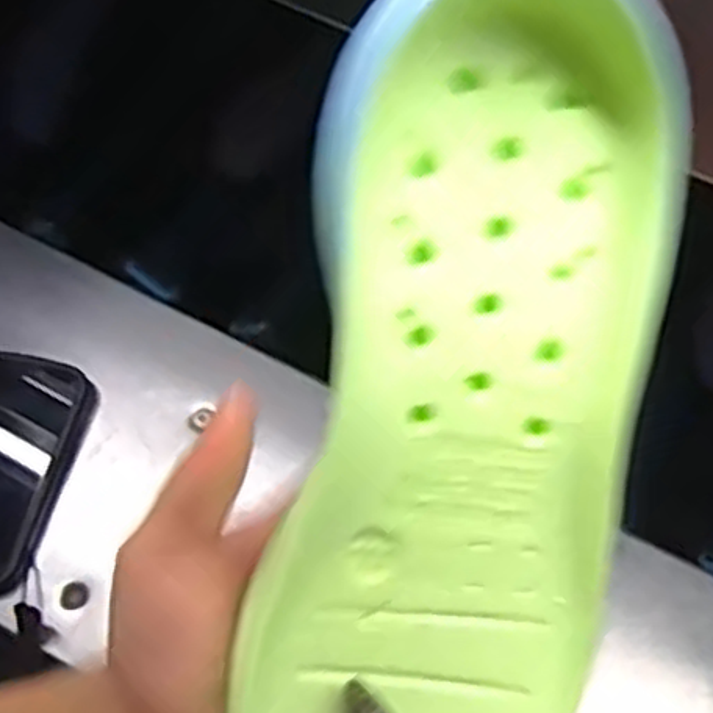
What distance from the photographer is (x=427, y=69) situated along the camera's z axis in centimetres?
22.9

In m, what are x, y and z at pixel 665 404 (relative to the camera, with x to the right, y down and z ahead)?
(0.211, 0.033, 0.638)

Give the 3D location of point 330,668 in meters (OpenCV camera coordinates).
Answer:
(-0.007, 0.085, 0.251)

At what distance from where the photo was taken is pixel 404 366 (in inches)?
9.42

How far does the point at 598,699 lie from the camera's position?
532 mm

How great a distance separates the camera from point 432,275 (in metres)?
0.237

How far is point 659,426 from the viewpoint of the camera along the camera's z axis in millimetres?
642

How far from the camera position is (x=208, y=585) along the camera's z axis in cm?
25.2

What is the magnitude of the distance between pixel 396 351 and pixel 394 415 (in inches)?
0.62

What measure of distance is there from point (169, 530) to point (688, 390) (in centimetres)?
47.6

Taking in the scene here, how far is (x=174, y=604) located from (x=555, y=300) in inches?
4.97

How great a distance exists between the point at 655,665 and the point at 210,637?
1.225 feet

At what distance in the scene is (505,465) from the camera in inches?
9.62

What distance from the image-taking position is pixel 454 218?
0.777ft

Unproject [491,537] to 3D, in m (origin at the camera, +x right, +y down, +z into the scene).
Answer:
(0.036, 0.048, 0.249)

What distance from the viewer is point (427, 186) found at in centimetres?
23.5

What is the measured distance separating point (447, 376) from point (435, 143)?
5.5 cm

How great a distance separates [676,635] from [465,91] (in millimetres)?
423
